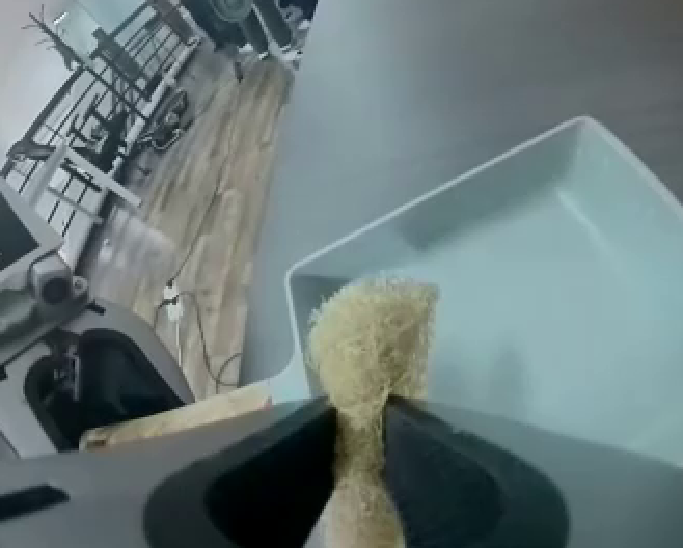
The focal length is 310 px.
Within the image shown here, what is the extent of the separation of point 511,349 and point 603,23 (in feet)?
1.026

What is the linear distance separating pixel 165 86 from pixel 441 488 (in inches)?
178.61

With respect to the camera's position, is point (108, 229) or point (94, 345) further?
point (108, 229)

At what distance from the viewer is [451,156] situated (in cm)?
21.3

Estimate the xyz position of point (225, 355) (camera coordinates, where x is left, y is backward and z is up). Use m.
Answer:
(0.481, -1.259, -0.343)

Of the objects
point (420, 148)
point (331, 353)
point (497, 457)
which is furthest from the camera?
point (420, 148)

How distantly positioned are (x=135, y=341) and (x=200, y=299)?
138.8cm

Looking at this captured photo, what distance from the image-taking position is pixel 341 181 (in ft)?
0.832

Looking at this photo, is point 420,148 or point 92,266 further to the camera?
point 92,266

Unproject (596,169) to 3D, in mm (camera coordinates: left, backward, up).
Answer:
(-138, -134, 55)

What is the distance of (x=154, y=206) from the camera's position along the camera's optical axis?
2.136 metres

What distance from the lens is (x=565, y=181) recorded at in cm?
15.3

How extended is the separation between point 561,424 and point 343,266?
0.145m

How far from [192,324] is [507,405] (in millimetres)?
1522

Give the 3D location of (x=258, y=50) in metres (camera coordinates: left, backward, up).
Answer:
(0.755, -2.332, 1.941)

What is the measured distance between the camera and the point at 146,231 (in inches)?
80.33

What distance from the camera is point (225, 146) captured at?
1981 millimetres

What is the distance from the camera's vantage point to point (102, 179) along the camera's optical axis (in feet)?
7.008

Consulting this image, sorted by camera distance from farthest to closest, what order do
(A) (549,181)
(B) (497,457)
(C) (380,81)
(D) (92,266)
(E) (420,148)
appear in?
1. (D) (92,266)
2. (C) (380,81)
3. (E) (420,148)
4. (A) (549,181)
5. (B) (497,457)

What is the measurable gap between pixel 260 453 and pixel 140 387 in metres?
0.170

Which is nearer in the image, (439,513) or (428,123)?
(439,513)

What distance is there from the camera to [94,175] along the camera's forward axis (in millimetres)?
2070

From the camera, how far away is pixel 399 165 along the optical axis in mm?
232
